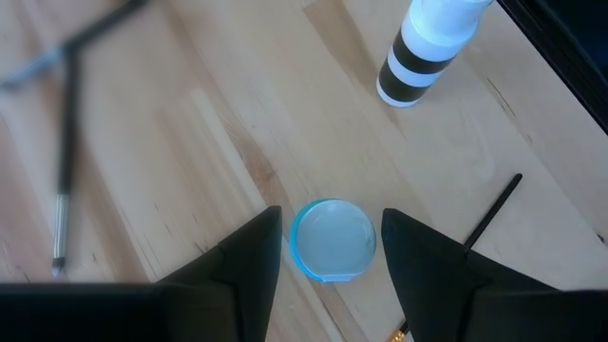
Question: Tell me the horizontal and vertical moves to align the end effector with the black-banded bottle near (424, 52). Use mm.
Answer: 49 millimetres right; 60 millimetres up

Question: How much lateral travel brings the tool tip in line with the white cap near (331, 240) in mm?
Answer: 2 millimetres left

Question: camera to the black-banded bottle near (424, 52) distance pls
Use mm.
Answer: 153 millimetres

